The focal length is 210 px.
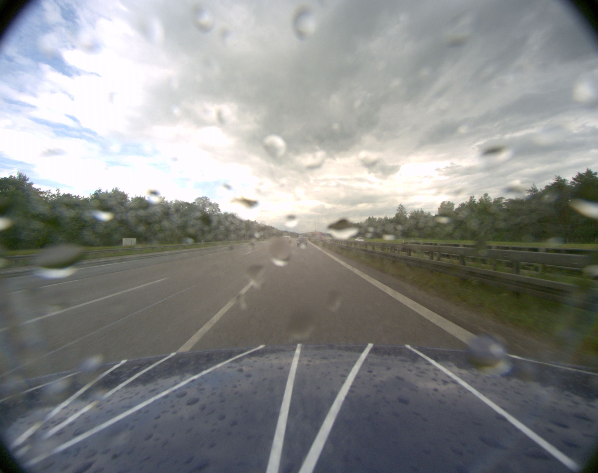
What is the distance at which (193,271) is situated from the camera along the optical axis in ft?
35.5

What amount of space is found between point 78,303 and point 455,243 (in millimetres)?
60626

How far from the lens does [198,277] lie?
363 inches

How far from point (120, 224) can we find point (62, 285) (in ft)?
133

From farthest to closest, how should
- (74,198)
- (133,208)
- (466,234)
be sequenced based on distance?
1. (466,234)
2. (133,208)
3. (74,198)

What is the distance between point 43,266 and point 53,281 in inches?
400

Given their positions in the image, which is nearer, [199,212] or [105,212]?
[105,212]

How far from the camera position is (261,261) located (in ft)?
46.9

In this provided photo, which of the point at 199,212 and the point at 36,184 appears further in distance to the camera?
the point at 199,212

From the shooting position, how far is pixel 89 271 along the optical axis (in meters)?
12.1

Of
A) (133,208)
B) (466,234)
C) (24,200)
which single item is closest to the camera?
(24,200)

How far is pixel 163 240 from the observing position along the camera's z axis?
4816 centimetres

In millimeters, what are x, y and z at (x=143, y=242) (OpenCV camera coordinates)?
(-30627, 652, 41121)

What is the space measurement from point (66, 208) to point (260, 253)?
3407 centimetres

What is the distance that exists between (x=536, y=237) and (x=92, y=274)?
70830mm

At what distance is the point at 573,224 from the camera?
131 feet

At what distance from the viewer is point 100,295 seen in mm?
6551

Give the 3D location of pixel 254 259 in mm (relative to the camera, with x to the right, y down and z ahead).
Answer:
(-3506, 1549, 16139)

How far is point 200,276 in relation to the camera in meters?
9.45

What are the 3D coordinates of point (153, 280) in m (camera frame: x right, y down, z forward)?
(-6.15, 1.74, 8.82)

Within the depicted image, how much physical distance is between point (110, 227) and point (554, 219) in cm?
7897

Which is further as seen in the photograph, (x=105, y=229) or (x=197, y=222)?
(x=197, y=222)

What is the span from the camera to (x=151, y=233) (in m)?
43.2
